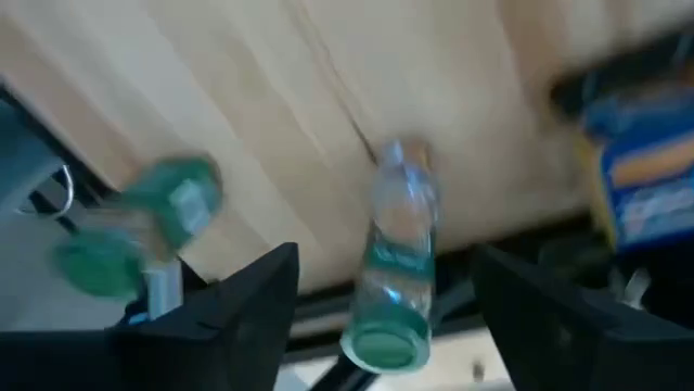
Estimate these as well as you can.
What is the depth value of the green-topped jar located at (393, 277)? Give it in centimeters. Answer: 18.8 centimetres
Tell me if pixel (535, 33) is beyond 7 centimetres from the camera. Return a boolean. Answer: true
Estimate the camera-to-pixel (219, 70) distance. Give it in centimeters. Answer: 22.0 centimetres
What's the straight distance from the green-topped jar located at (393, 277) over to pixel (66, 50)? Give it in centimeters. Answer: 25.8 centimetres
